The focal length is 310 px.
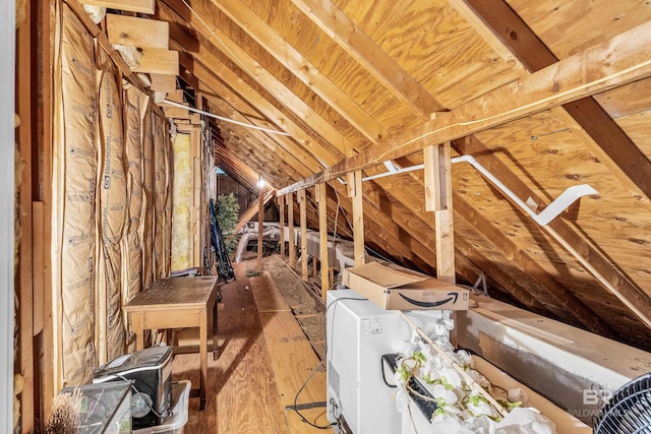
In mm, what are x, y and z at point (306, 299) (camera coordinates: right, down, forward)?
(-263, 1153, 4352)

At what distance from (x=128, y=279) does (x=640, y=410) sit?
92.5 inches

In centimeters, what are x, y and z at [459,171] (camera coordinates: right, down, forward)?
(81, -28, 188)

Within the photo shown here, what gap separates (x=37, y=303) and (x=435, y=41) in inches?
69.7

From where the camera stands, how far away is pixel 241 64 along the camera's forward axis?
207 cm

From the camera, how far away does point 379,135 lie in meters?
2.04

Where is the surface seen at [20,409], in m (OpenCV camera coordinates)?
(-1.00, 0.63, 1.02)

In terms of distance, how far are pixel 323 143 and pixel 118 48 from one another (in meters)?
1.64

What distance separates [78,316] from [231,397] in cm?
111

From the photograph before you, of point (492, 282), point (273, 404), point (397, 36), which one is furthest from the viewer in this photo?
point (492, 282)

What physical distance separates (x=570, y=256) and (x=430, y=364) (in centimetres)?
149

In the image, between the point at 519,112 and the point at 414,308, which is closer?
the point at 519,112

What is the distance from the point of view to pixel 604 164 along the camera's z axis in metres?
1.10

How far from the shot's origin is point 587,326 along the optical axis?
8.77 feet

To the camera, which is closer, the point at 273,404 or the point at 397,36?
the point at 397,36

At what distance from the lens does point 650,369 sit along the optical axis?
4.07 ft

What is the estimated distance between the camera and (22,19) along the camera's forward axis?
3.32ft

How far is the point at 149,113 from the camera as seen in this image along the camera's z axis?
2.56 m

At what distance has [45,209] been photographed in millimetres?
1171

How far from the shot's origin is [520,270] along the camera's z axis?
2.66 m

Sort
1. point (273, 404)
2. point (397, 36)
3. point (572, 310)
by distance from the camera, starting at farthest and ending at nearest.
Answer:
point (572, 310)
point (273, 404)
point (397, 36)

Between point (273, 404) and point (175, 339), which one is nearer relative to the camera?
point (273, 404)

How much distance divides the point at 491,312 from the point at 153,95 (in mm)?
3018
